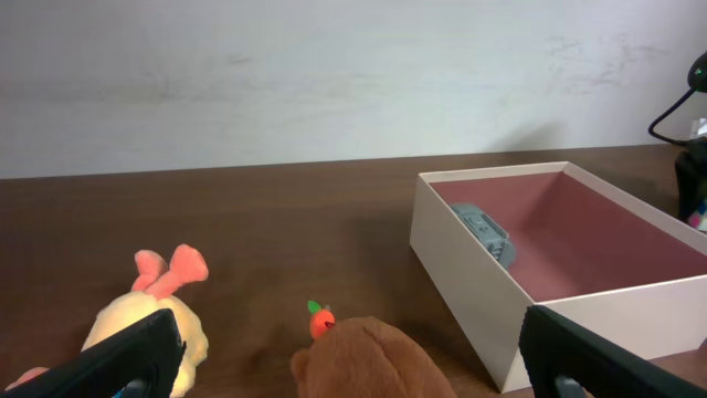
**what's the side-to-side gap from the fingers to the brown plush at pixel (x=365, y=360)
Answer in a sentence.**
My estimate is 6 mm right.

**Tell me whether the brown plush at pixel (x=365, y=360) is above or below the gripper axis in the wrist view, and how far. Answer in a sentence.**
Move 87 mm down.

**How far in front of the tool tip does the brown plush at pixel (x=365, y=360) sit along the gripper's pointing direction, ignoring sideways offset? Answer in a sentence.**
I'd say 61 mm.

